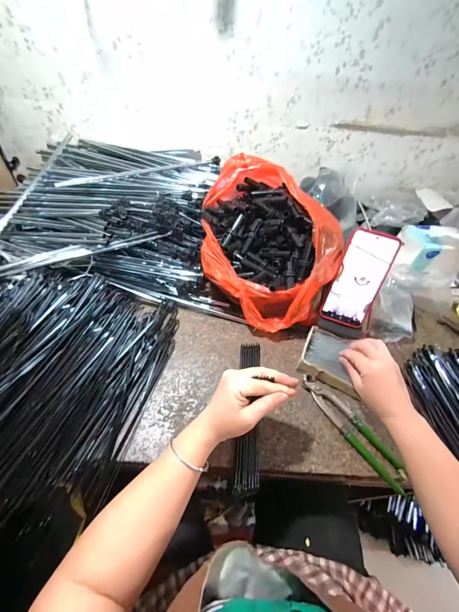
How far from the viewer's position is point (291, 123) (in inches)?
24.41

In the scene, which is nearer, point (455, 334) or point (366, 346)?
point (366, 346)

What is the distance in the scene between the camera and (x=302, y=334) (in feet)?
1.735

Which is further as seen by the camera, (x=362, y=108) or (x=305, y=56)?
(x=362, y=108)

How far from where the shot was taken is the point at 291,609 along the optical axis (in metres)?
0.221

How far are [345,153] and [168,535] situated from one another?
817 mm

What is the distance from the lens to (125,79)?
1.861 feet

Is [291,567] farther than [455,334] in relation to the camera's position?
No

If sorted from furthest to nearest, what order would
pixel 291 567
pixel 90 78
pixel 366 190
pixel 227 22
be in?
pixel 366 190
pixel 90 78
pixel 227 22
pixel 291 567

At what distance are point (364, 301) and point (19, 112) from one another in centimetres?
86.0

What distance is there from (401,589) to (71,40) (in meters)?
1.690

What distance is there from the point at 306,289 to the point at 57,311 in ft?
1.374

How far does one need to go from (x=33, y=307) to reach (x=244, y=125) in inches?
23.09

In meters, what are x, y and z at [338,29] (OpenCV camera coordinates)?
(0.203, -0.517, 0.497)

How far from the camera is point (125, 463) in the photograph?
374mm

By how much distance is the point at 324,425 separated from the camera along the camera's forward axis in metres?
0.430

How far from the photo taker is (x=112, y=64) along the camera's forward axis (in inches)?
21.53

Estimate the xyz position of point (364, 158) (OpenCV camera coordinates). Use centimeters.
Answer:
(34.5, -37.5, 67.6)

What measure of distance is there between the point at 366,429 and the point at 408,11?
734 mm

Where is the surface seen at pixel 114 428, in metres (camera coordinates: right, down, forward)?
(-0.172, 0.183, 0.398)

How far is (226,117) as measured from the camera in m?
0.616

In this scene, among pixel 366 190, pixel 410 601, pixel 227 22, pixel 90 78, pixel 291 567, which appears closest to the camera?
pixel 291 567

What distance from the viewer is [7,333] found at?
407mm
